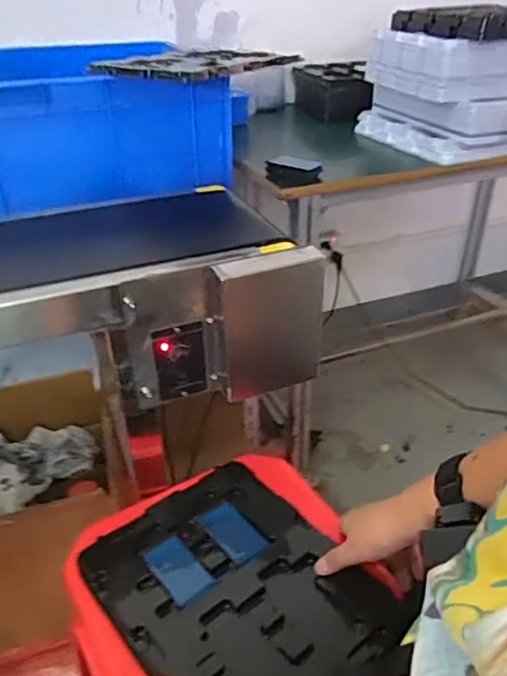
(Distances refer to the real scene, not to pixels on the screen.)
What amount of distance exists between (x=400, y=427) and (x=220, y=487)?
884mm

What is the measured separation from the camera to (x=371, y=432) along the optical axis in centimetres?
144.1

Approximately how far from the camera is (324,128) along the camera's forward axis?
1.268 meters

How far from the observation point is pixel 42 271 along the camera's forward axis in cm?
73.1

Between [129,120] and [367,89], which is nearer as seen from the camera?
[129,120]

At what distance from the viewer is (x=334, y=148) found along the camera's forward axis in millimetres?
1268

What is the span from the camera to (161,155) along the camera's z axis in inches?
34.57

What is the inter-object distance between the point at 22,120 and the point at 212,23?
65.0 centimetres

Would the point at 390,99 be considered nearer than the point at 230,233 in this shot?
No

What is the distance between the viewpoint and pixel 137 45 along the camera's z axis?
124.9 cm

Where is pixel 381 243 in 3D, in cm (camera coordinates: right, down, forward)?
(39.4, -28.8, 177.8)

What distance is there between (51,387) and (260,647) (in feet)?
2.359

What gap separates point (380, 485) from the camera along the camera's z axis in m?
1.334

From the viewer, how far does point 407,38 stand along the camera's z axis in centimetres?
103.1

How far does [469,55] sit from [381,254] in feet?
2.871

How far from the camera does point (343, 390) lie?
64.40 inches

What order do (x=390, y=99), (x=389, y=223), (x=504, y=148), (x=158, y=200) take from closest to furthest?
(x=158, y=200) < (x=504, y=148) < (x=390, y=99) < (x=389, y=223)

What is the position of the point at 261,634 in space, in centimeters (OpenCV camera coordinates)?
(0.7, 27.3, 51.6)

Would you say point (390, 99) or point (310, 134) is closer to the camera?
point (390, 99)

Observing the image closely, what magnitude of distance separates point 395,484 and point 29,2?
1.306 m

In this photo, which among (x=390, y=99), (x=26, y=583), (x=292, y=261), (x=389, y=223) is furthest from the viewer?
(x=389, y=223)

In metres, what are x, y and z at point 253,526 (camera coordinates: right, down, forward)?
(0.000, 0.208, 0.625)

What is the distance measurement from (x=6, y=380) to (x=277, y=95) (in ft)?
2.903
